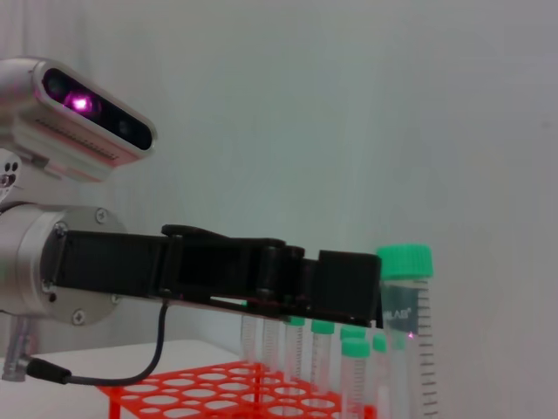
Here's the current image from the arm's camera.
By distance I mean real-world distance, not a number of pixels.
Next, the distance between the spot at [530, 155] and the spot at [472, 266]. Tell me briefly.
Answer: approx 11.5 cm
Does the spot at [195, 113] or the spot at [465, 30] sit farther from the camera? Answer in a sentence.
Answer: The spot at [195, 113] is the more distant one.
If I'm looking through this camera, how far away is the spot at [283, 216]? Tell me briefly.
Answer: Estimated at 70.5 cm.
